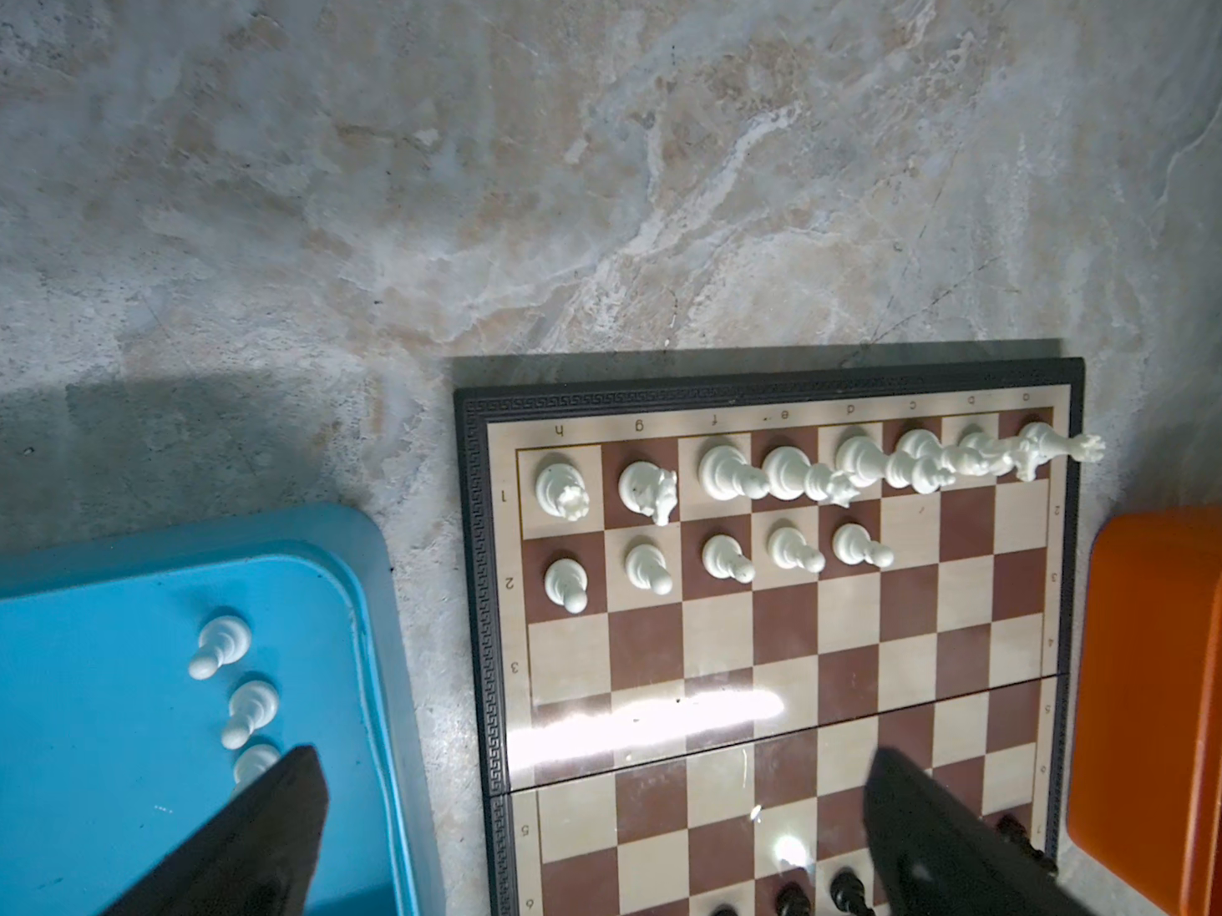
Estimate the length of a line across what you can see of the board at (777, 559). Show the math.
Physical size ≈ 21.3 cm
Edges: (768, 375), (795, 880)
Size in the image = √((795 - 768)² + (880 - 375)²) = 506 px
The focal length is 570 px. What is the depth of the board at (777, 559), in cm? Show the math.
Distance = focal length × physical size / size in the image = 570 × 21.3 / 506 = 24.0 cm
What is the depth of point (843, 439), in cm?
23.7
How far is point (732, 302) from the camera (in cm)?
23.5
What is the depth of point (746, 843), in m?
0.248
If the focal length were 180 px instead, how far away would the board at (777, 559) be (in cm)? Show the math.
Distance = focal length × physical size / size in the image = 180 × 21.3 / 506 = 7.6 cm
